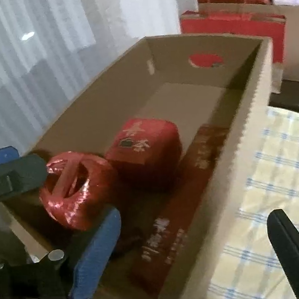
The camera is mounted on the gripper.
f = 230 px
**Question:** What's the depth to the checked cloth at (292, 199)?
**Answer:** about 233 millimeters

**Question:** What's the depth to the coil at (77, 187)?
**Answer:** about 243 millimeters

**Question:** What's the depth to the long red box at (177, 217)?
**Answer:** about 252 millimeters

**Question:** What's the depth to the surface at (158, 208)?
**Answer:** about 275 millimeters

